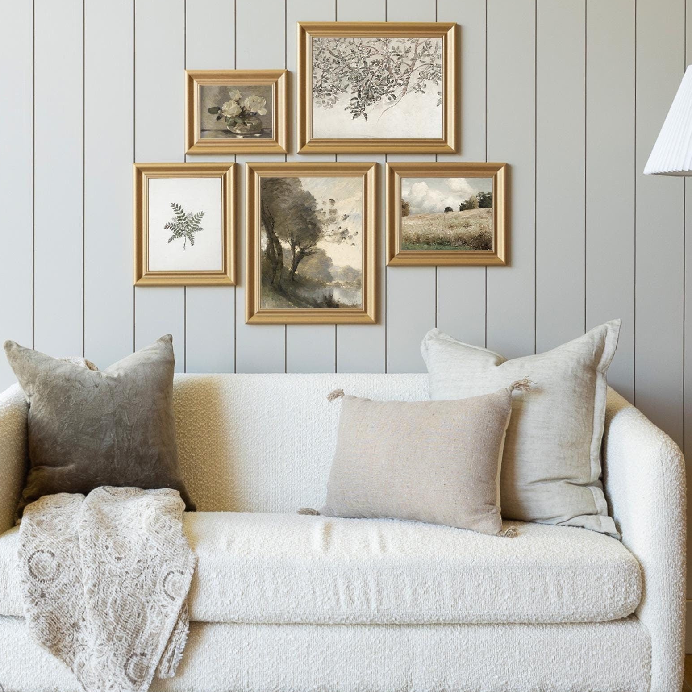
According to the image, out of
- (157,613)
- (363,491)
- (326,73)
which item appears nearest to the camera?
(157,613)

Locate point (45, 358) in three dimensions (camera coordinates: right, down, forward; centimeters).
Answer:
(-79, 3, 212)

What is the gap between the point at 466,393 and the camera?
86.6 inches

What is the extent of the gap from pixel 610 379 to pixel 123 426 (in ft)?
4.87

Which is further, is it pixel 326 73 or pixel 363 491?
pixel 326 73

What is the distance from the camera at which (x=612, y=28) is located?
2539 mm

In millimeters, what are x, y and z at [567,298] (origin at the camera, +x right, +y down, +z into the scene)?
(686, -149, 2567)

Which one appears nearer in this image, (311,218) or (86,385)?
(86,385)

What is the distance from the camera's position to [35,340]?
2.51 metres

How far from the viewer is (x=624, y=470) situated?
1994 millimetres

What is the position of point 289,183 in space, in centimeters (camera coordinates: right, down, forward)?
(-18, -50, 253)

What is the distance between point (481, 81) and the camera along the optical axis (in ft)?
8.31

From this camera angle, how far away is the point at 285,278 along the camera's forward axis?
8.35ft

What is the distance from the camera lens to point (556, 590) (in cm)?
179

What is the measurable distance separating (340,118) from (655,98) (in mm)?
964

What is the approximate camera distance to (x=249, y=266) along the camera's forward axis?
254 centimetres

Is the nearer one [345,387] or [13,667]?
[13,667]

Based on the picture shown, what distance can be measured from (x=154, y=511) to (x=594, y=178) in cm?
165

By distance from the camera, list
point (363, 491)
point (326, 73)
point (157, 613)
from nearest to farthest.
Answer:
point (157, 613) < point (363, 491) < point (326, 73)

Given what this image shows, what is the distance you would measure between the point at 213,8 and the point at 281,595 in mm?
1746

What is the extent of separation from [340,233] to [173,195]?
0.53m

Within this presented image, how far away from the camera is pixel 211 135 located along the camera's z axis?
2.50m

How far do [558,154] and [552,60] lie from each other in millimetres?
286
